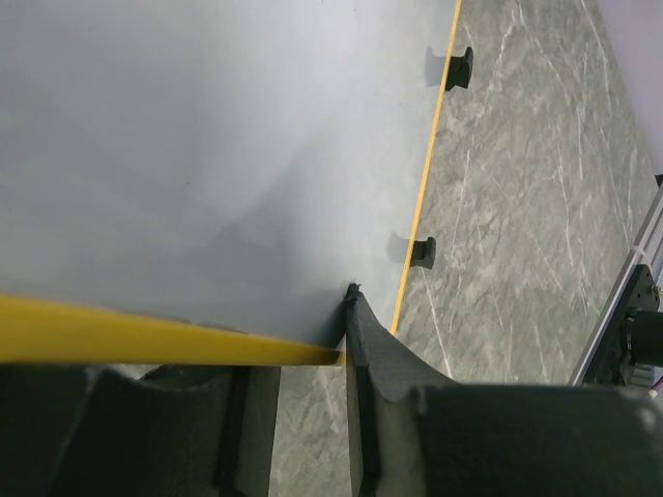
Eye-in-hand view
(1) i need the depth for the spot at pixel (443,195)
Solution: 31.8 cm
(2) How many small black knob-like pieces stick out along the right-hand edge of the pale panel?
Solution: There are two of them.
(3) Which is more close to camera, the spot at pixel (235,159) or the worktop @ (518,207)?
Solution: the spot at pixel (235,159)
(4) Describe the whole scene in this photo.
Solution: A large whitish panel with a yellow edge fills the upper left, with dark gripper jaws at its near corner and small black pieces along its right side. Beneath it is a grey surface with white marble-like veins. Some dark mechanical parts and a pale lilac area are visible at the right.
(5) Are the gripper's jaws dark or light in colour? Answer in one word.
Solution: Dark
